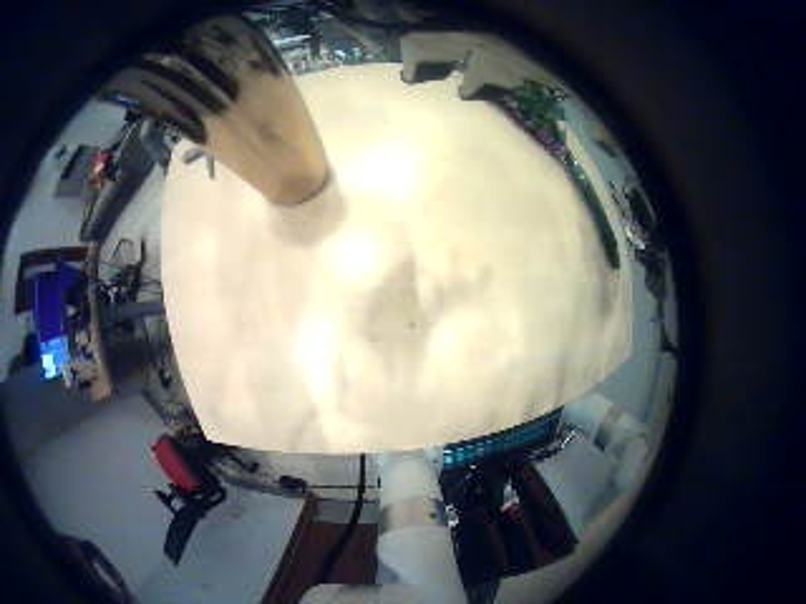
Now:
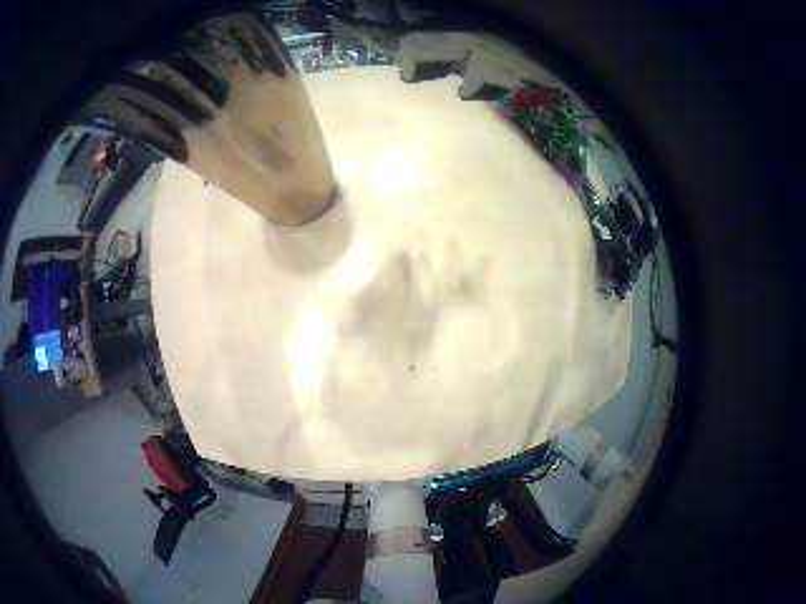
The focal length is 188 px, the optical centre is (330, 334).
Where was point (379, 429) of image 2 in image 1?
[384, 393]
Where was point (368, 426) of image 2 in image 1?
[374, 391]
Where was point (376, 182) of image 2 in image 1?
[365, 165]
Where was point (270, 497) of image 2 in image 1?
[282, 494]
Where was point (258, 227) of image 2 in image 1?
[262, 212]
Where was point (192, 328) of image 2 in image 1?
[202, 310]
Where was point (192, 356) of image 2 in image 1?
[203, 337]
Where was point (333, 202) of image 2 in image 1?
[328, 185]
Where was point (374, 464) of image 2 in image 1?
[382, 433]
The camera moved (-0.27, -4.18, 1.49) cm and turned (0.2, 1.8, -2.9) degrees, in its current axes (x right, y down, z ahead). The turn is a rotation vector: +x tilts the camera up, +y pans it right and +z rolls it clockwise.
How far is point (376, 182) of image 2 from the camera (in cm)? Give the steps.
In image 1: (365, 165)
Lens distortion: too large to triangulate
Depth by eye ≈ 18.3 cm
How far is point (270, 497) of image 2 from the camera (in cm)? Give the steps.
In image 1: (282, 494)
Lens distortion: too large to triangulate
Depth by eye ≈ 136.9 cm
